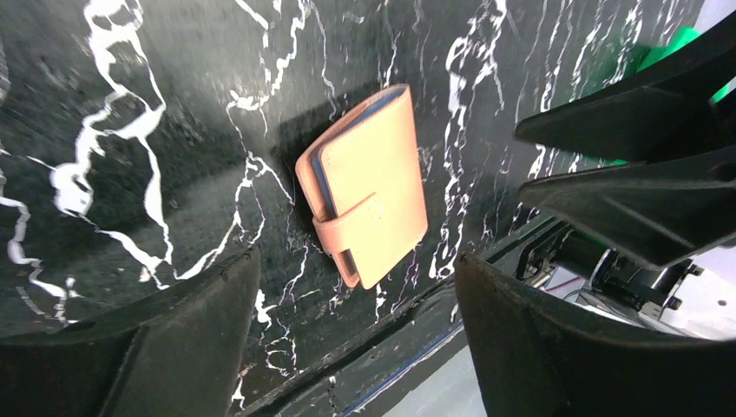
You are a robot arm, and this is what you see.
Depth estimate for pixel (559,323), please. 7.8 centimetres
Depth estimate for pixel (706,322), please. 39.1 centimetres
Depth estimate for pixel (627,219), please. 18.8 centimetres
